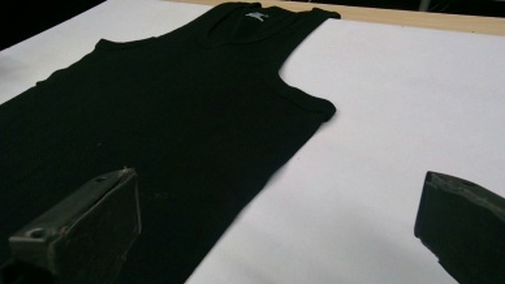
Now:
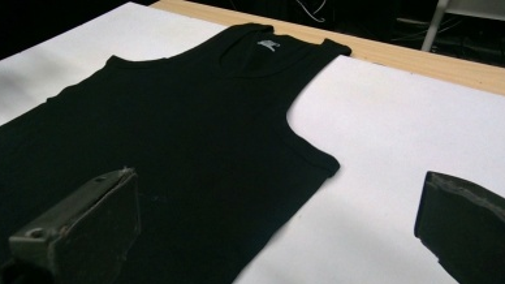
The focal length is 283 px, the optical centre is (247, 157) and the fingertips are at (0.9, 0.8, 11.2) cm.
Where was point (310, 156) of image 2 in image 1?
[304, 103]
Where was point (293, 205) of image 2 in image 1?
[290, 148]
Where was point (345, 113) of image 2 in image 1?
[338, 64]
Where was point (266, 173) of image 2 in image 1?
[260, 123]
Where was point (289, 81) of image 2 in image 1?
[280, 43]
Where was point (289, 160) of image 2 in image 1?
[284, 109]
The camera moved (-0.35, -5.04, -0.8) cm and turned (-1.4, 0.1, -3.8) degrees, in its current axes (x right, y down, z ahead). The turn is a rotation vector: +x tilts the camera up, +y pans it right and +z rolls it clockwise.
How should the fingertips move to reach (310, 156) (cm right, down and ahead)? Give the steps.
In image 1: (304, 103)
Lens distortion: small
Corrected for the turn = (304, 103) rotated by (1.4, -0.1, 3.8) degrees = (307, 100)
Shift in y = 100 - 156 = -56 px
Pixels from centre = 100 - 157 = -57 px
Depth = (focal length * move down - pixels from centre * move ahead) / shift = (283 * (-5.04) - (-57) * (-0.8)) / (-56) = (-1426.32 - 45.6) / (-56) = -1471.92 / (-56) = 26.3 cm
Right of the camera = (x - centre x) * depth / focal length = (310 - 247) * 26.3 / 283 = 5.9 cm
Down from the camera = (y - centre y) * depth / focal length = (156 - 157) * 26.3 / 283 = -0.1 cm
From the fingertips = (right, down, depth) - fingertips = (5.9, -0.1, 26.3) - (0.9, 0.8, 11.2) = (5.0, -0.9, 15.1) cm
Is that point where the fingertips would close? no
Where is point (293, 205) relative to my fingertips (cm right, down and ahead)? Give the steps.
In image 1: (290, 148)
Lens distortion: small
Corrected for the turn = (290, 148) rotated by (1.4, -0.1, 3.8) degrees = (290, 144)
Shift in y = 144 - 205 = -61 px
Pixels from centre = 144 - 157 = -13 px
Depth = (focal length * move down - pixels from centre * move ahead) / shift = (283 * (-5.04) - (-13) * (-0.8)) / (-61) = (-1426.32 - 10.4) / (-61) = -1436.72 / (-61) = 23.6 cm
Right of the camera = (x - centre x) * depth / focal length = (293 - 247) * 23.6 / 283 = 3.8 cm
Down from the camera = (y - centre y) * depth / focal length = (205 - 157) * 23.6 / 283 = 4.0 cm
From the fingertips = (right, down, depth) - fingertips = (3.8, 4.0, 23.6) - (0.9, 0.8, 11.2) = (2.9, 3.2, 12.4) cm
Is that point where the fingertips would close? no
